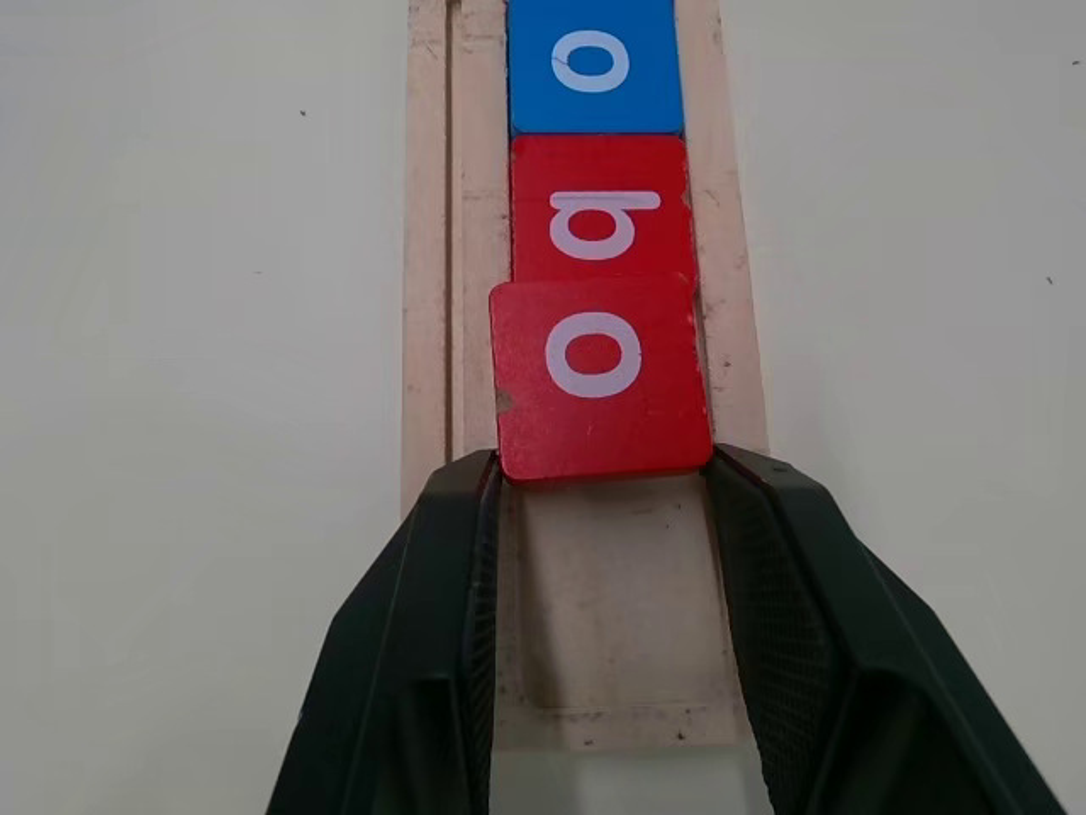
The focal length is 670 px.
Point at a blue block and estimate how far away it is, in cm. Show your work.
Position in the image: (574, 89)
Endpoints: (509, 67), (677, 67)
Span in the image = 677 − 509 = 168 px
Real span ≈ 2.9 cm
Depth = focal length × real span ÷ span in the image = 670 × 2.9 ÷ 168 = 11.6 cm
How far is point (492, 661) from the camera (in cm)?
7.5
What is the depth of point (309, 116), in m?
0.12
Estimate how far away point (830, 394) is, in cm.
11.4
